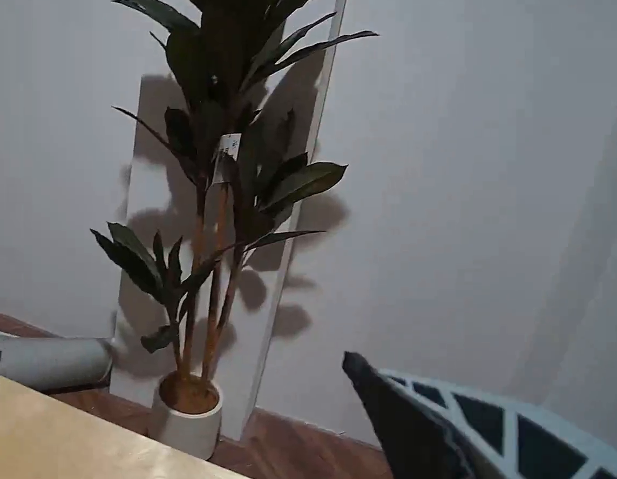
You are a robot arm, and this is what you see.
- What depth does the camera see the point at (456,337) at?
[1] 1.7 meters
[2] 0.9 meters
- 1
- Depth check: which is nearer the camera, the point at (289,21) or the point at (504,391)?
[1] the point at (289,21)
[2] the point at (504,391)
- 1
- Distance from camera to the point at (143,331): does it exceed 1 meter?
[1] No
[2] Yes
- 2
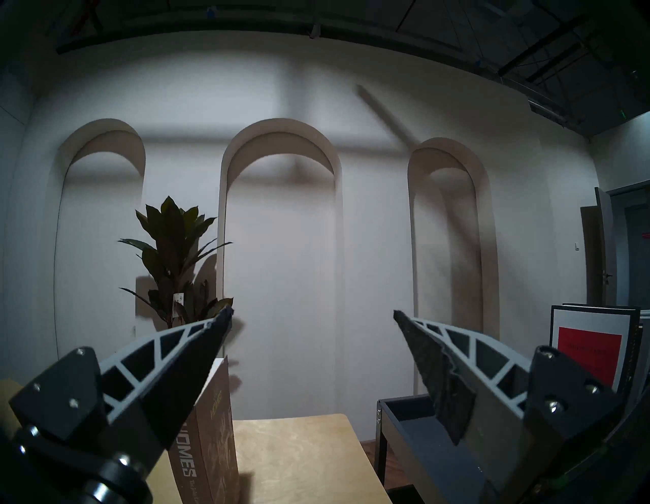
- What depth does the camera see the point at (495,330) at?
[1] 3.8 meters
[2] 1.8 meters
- 2
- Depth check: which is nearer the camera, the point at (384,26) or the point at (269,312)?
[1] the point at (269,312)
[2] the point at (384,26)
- 1
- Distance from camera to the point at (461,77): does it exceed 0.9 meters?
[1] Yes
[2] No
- 1
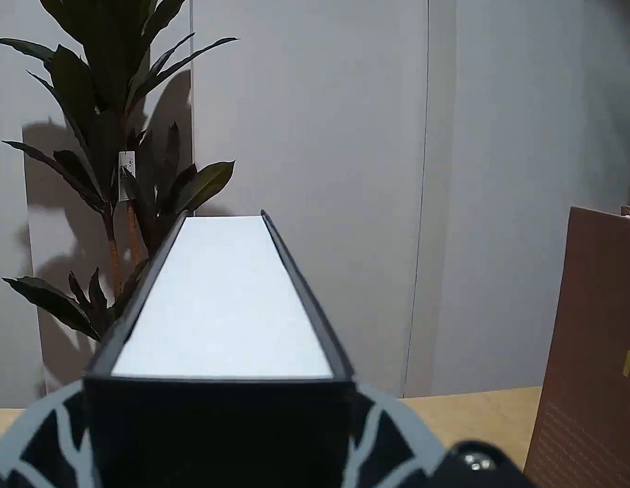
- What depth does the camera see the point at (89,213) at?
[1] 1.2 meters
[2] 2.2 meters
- 1
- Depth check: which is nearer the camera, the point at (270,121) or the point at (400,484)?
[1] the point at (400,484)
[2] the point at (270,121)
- 1
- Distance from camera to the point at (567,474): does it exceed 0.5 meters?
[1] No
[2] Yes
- 1
